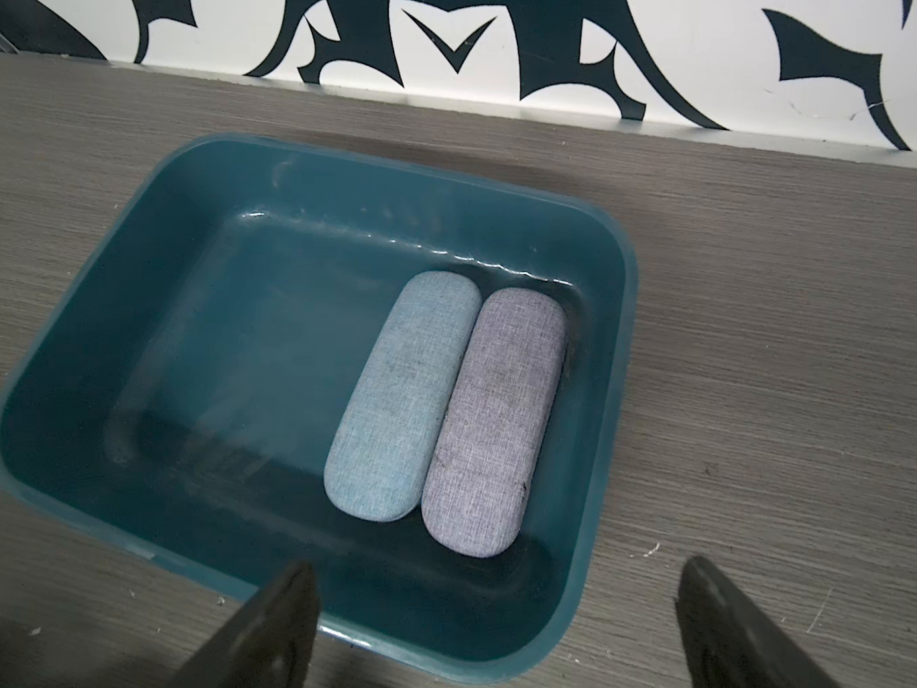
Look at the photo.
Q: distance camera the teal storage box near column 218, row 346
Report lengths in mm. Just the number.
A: 339
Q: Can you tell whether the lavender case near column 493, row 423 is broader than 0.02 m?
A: Yep
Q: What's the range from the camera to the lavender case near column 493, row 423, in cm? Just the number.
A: 26.1
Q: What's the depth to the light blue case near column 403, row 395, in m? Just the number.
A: 0.273
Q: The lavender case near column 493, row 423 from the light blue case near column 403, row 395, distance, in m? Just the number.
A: 0.058
